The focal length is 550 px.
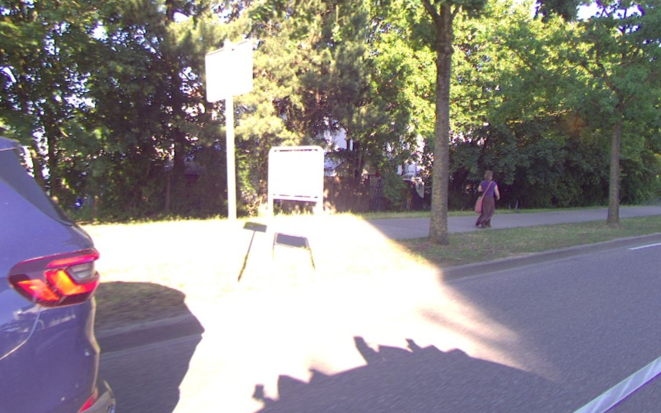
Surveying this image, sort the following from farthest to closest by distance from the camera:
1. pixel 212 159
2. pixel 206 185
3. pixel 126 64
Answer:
pixel 206 185, pixel 212 159, pixel 126 64

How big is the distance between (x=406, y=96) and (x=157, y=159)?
37.1 feet

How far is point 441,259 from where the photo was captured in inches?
358

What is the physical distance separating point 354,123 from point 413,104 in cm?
397

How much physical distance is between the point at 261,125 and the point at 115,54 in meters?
5.50

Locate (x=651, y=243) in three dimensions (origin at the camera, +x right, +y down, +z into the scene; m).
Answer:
(7.69, 0.82, 14.32)

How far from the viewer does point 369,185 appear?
2873 centimetres

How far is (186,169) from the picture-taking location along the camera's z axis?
25045 millimetres

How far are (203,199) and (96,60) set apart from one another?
27.0ft

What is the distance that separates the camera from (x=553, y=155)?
2628 cm

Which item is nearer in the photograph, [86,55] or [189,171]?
[86,55]

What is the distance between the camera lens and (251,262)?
8530 millimetres

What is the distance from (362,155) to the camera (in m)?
28.8

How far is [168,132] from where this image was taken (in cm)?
1770

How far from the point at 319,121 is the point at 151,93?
1239 cm

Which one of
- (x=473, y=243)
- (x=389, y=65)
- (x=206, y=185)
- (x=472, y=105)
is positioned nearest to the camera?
(x=473, y=243)

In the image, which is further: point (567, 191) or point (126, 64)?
point (567, 191)

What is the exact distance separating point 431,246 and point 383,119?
1256 centimetres

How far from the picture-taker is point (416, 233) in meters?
13.4

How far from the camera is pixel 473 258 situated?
30.9 feet

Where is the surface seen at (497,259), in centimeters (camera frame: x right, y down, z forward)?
(275, 83, 960)

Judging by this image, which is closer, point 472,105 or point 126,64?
point 126,64

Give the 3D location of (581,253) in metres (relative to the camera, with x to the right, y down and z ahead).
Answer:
(5.05, 0.90, 11.89)
